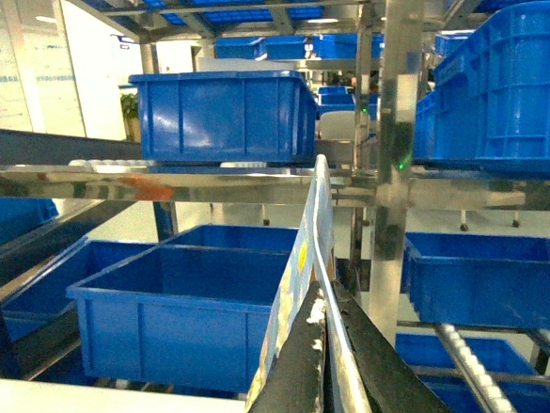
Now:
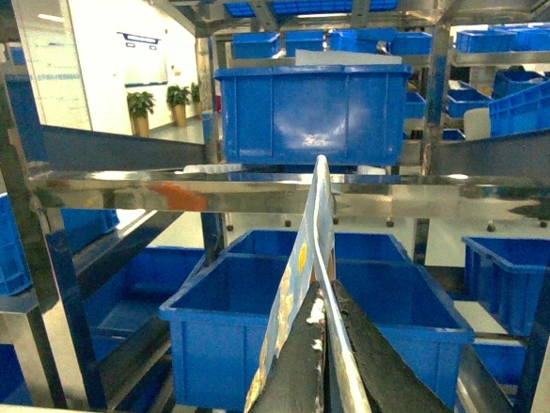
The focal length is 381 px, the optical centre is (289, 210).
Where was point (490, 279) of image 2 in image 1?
[411, 271]
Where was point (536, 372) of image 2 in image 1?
hidden
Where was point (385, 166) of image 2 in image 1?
[280, 162]
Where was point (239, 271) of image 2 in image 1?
[170, 261]
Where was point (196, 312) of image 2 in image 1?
[100, 291]
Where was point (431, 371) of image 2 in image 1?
hidden
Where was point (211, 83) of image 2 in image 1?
hidden
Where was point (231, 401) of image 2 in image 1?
[130, 371]
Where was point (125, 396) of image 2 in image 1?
[46, 370]
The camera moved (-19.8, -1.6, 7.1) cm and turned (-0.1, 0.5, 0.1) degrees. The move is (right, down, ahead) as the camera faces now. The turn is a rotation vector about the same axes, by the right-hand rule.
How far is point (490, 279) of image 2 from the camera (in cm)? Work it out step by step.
In image 1: (411, 271)
Lens distortion: small
With the camera's turn undone = (411, 271) rotated by (0.1, -0.5, -0.1) degrees = (407, 270)
Shift in x = 407 − 490 = -83 px
Pixels from centre = 407 − 289 = 118 px
Depth = (focal length × move right − pixels from centre × move ahead) / shift = (381 × (-19.8) − 118 × 7.1) / (-83) = (-7543.8 − 837.8) / (-83) = -8381.6 / (-83) = 101.0 cm
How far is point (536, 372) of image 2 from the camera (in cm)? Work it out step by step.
In image 1: hidden, so can't triangulate
Depth by eye ≈ 45.5 cm
